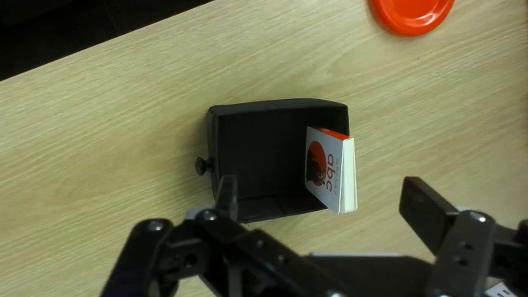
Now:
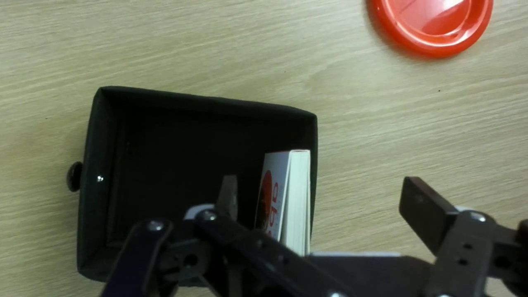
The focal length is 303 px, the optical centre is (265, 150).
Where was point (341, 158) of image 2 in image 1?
[354, 119]
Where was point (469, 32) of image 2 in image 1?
[439, 12]
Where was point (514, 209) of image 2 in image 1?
[463, 131]
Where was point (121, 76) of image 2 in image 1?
[202, 88]
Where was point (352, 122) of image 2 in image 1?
[360, 92]
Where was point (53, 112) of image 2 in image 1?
[163, 123]
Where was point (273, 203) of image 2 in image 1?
[330, 166]
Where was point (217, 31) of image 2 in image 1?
[263, 42]
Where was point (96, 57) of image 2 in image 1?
[182, 77]
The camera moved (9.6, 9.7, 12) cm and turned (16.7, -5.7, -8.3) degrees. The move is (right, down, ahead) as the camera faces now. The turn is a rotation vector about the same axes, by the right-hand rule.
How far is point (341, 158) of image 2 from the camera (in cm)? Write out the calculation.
Match in image 1: (354, 119)
Lens distortion: small
Corrected for the turn = (354, 119) rotated by (-16.7, 5.7, 8.3) degrees = (387, 225)
Shift in y = 225 - 158 = 67 px
Pixels from centre = 225 - 150 = 75 px
Depth = (focal length * move down - pixels from centre * move ahead) / shift = (303 * 9.7 - 75 * 12) / 67 = (2939.1 - 900) / 67 = 2039.1 / 67 = 30.4 cm
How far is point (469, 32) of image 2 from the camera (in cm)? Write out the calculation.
Match in image 1: (439, 12)
Lens distortion: small
Corrected for the turn = (439, 12) rotated by (-16.7, 5.7, 8.3) degrees = (479, 130)
Shift in y = 130 - 32 = 98 px
Pixels from centre = 130 - 150 = -20 px
Depth = (focal length * move down - pixels from centre * move ahead) / shift = (303 * 9.7 - (-20) * 12) / 98 = (2939.1 - (-240)) / 98 = 3179.1 / 98 = 32.4 cm
